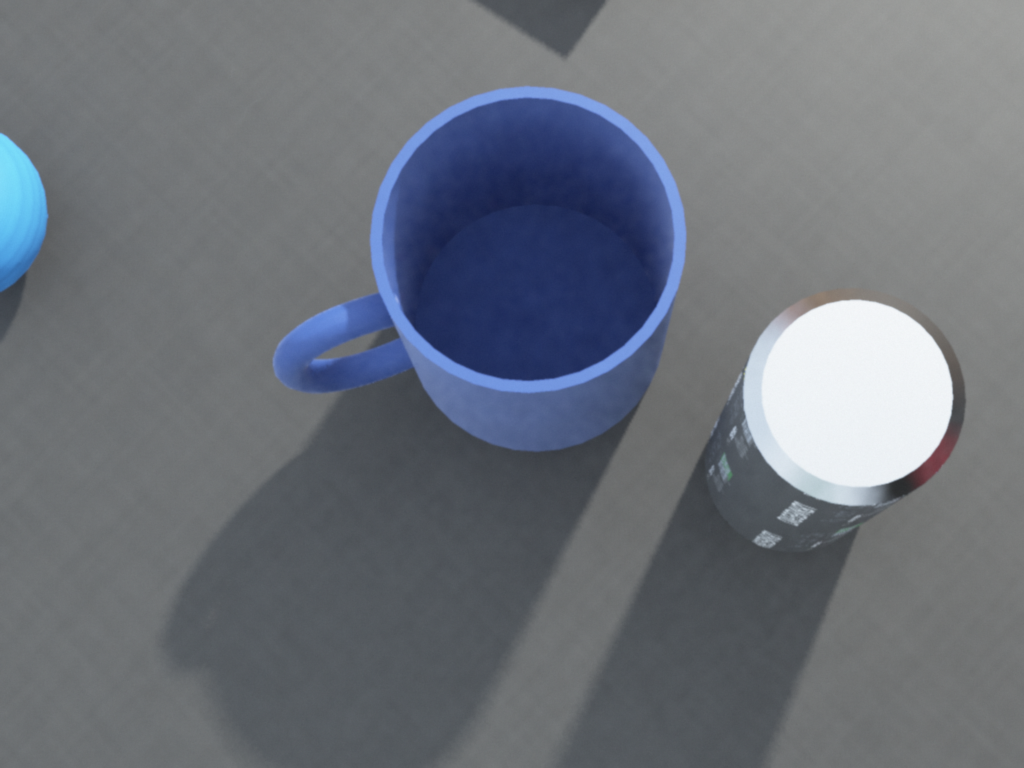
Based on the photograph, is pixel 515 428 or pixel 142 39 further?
pixel 142 39

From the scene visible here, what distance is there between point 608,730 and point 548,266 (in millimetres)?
146

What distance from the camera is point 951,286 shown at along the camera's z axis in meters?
0.562

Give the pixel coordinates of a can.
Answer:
(834, 419)

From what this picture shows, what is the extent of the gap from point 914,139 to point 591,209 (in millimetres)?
108

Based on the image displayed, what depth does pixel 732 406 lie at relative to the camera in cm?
45.6

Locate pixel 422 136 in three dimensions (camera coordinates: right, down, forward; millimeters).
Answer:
(-24, -65, 467)

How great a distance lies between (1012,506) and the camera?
1.801ft

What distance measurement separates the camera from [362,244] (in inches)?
22.48

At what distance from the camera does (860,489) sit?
0.418 metres

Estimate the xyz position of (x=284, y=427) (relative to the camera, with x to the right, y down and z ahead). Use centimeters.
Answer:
(-7.2, 1.4, 56.1)

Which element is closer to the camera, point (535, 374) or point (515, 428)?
point (515, 428)

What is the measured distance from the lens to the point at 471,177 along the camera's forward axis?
1.716ft

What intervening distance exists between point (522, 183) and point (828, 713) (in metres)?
0.186

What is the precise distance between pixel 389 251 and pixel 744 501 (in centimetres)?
12.0

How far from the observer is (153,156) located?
0.579 metres

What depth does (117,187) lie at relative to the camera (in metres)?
0.577

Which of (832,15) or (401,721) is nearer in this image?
(401,721)
